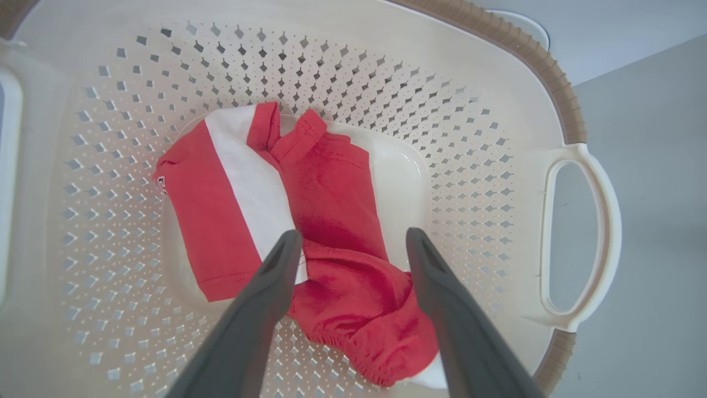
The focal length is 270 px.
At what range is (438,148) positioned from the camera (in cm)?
20.9

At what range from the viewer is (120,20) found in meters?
0.127

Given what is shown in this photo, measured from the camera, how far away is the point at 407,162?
237 millimetres

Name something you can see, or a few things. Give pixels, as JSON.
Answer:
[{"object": "garment", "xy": [325, 210]}]

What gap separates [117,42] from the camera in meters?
0.137
